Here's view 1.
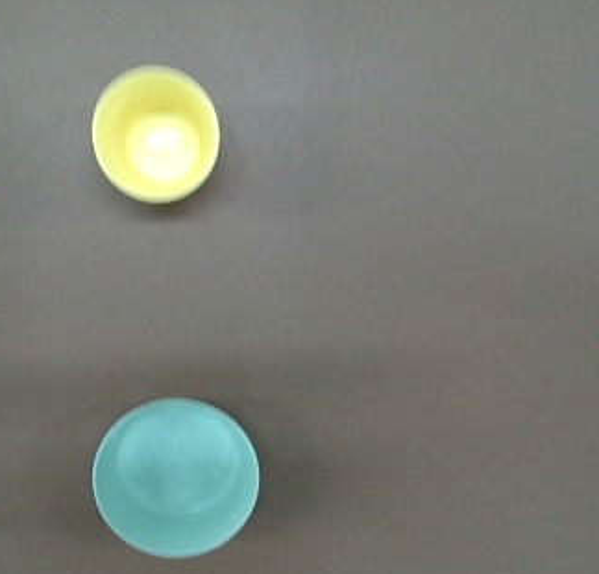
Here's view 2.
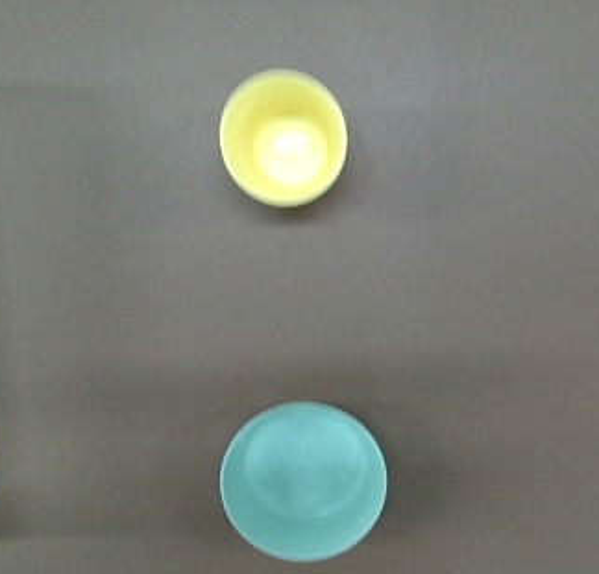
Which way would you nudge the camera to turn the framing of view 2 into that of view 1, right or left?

Right.

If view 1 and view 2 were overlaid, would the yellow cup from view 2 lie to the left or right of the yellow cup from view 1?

Right.

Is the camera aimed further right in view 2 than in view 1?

No.

